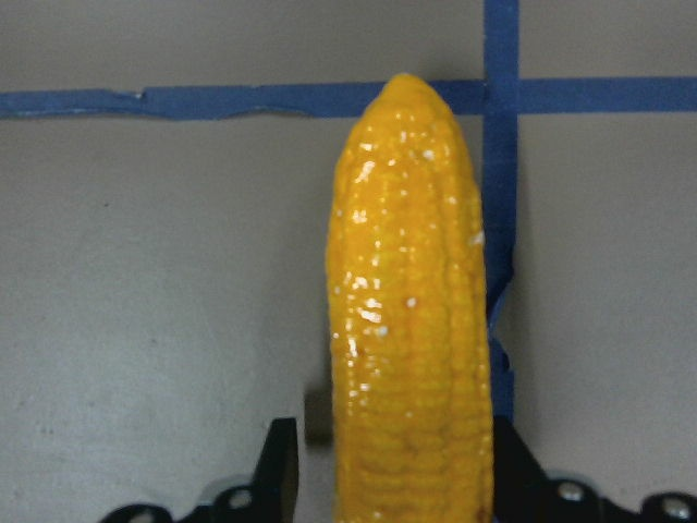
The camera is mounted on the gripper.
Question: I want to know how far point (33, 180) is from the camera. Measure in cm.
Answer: 15.5cm

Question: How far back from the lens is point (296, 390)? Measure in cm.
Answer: 15.6cm

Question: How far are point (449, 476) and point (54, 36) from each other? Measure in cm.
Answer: 16.6cm

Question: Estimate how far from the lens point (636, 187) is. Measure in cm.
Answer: 14.5cm

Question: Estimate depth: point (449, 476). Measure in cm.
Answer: 11.8cm

